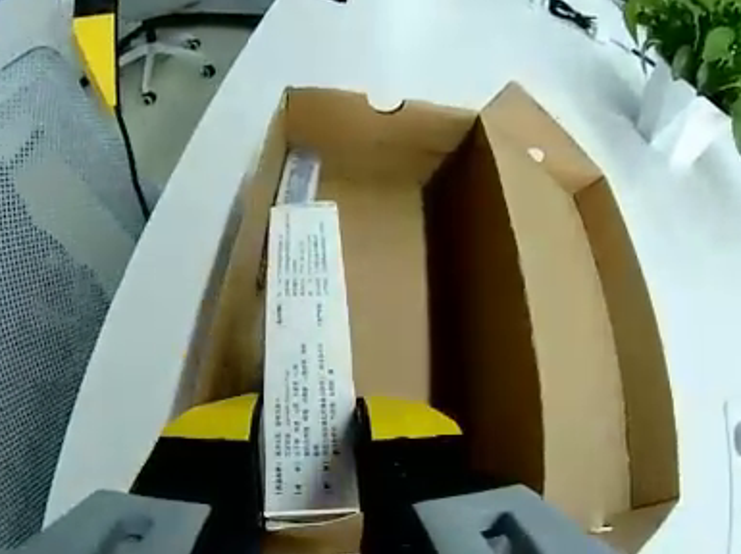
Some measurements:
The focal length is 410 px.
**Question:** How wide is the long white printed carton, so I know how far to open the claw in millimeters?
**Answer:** 27 mm

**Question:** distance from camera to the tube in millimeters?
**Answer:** 314 mm

